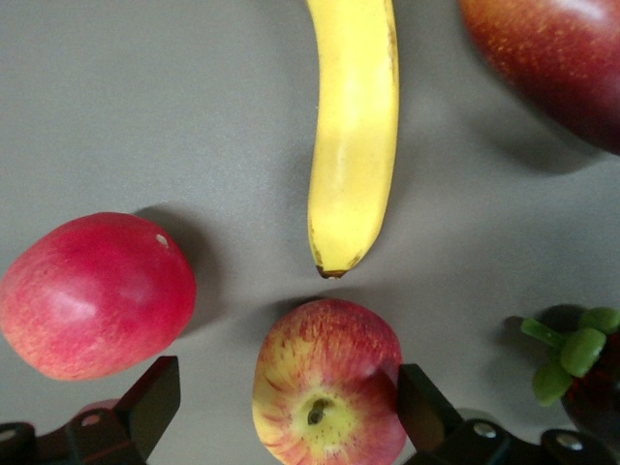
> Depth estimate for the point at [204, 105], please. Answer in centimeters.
19.5 cm
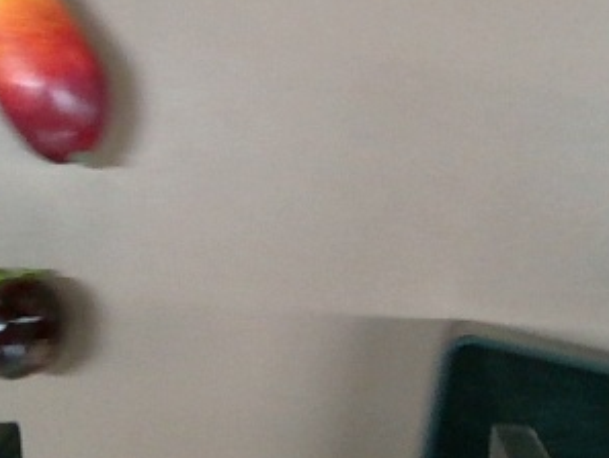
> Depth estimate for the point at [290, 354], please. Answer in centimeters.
48.8 cm
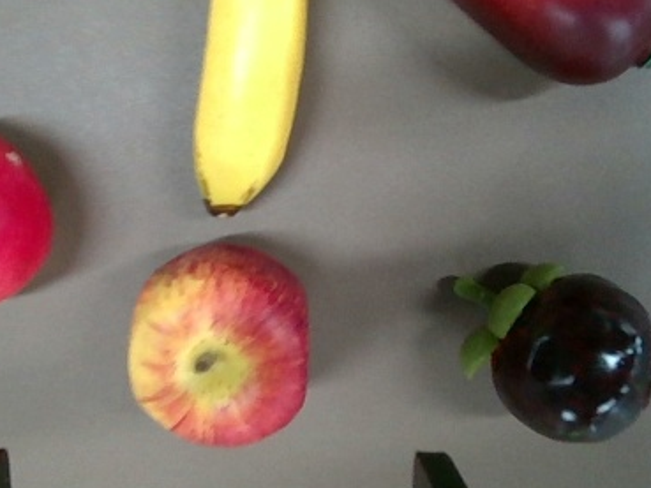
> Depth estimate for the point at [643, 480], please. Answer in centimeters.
31.2 cm
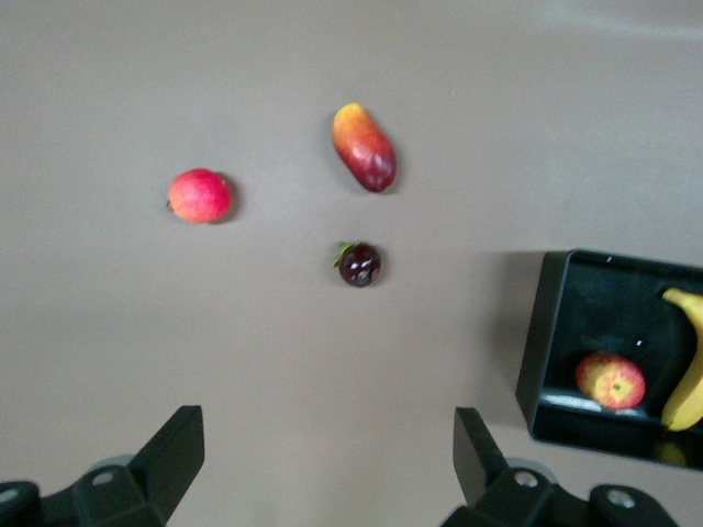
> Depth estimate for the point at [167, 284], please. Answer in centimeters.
65.0 cm
